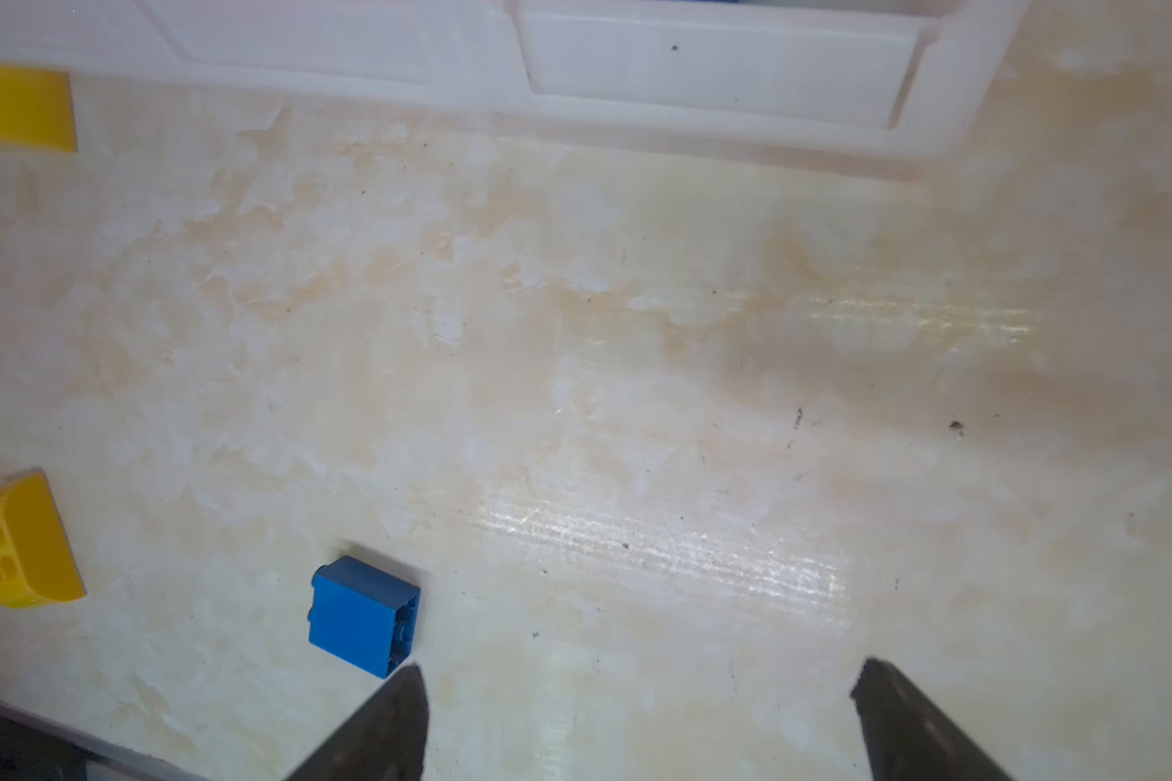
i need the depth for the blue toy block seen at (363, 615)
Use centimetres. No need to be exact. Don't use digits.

twenty-one centimetres

